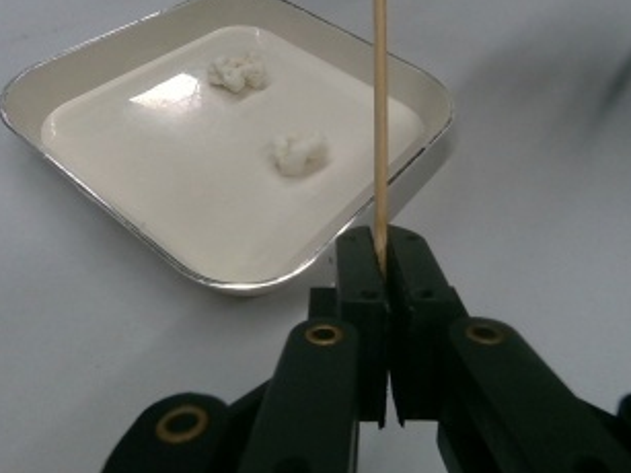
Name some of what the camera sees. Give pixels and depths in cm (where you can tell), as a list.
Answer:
- tray (99, 202): 15.3 cm
- thin wooden skewer (381, 116)

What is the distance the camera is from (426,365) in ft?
0.248

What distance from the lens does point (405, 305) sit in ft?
0.256

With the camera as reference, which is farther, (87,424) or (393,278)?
(87,424)

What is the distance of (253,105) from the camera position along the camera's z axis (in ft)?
0.703

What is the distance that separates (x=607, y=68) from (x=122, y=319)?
30.0 cm

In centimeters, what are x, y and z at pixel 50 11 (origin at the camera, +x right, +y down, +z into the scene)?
(-14.6, -12.4, 25.0)

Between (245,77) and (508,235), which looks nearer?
(508,235)

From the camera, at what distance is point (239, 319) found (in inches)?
5.96

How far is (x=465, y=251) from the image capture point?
0.176m

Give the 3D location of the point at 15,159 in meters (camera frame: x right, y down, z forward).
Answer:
(-0.122, -0.031, 0.185)

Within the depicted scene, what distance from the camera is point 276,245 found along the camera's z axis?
169 mm

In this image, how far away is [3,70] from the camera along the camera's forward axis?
21.7 cm

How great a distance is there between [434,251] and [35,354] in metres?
0.141

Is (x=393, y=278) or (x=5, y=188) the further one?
(x=5, y=188)

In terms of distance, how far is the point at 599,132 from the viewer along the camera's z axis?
0.751 ft

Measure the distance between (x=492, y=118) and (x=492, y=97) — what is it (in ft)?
0.059

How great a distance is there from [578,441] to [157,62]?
23.7 centimetres
